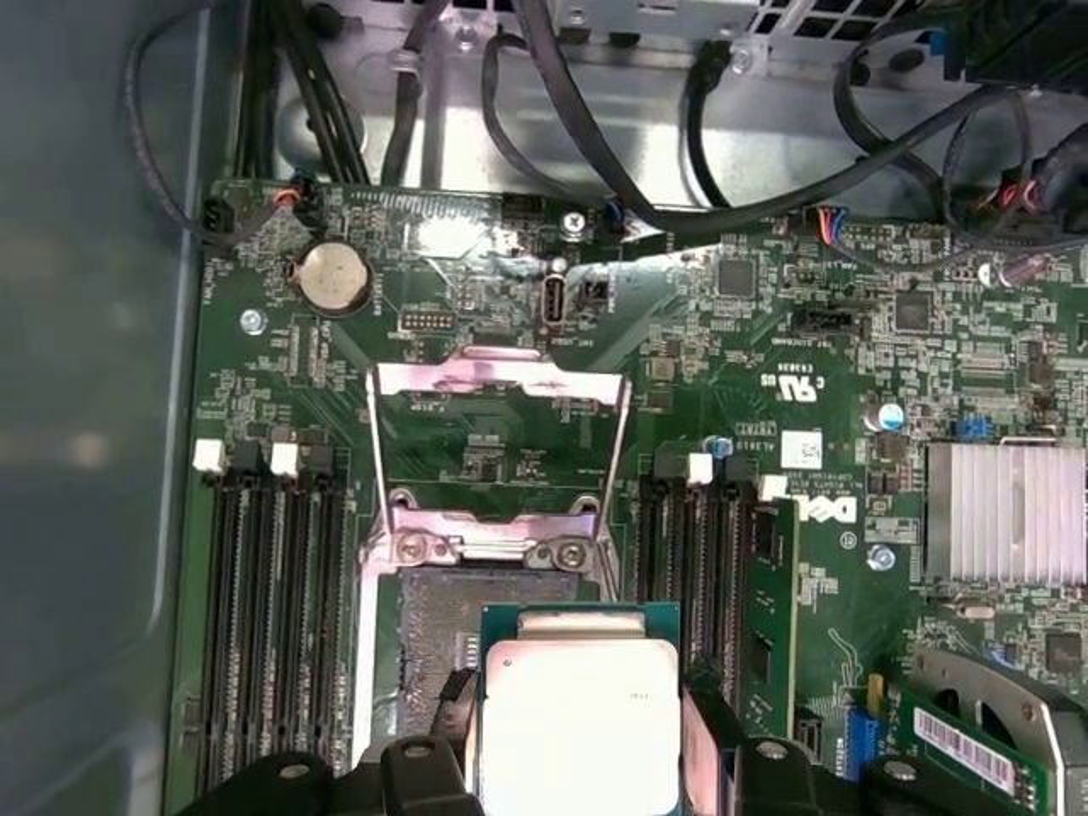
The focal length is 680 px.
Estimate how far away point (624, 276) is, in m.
0.21
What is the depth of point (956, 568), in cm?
19.8
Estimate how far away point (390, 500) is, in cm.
19.7
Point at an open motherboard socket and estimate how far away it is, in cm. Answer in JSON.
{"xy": [436, 624], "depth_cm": 19.7}
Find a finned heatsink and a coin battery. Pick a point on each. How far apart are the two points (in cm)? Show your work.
Finned heatsink: at (1007, 510), depth ≈ 20.2 cm
Coin battery: at (335, 274), depth ≈ 19.7 cm
Difference in the image plane ≈ 21.3 cm
Depth difference = 20.2 − 19.7 = 0.5 cm
Straight-line distance = √(difference in the image plane² + depth difference²) = √(21.3² + 0.5²) = 21.3 cm
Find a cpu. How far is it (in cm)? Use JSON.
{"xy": [580, 714], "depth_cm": 14.5}
